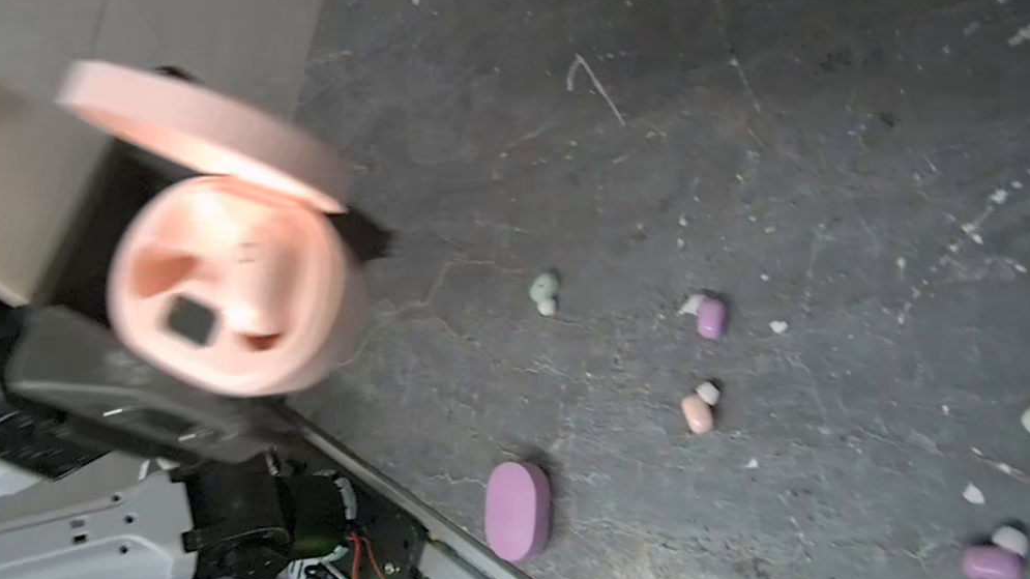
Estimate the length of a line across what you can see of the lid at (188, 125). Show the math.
Real size ~ 5.6 cm
Opposite edges: (65, 82), (348, 181)
Size in pixels = sqrt((348 - 65)**2 + (181 - 82)**2) = 300 px
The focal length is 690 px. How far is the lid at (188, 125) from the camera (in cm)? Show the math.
Distance from the camera = focal length * real size / size in pixels = 690 * 5.6 / 300 = 12.9 cm
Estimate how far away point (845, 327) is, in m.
0.361
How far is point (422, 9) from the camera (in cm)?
62.2
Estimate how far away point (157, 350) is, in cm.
14.6
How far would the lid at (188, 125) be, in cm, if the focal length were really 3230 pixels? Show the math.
Distance from the camera = focal length * real size / size in pixels = 3230 * 5.6 / 300 = 60.3 cm
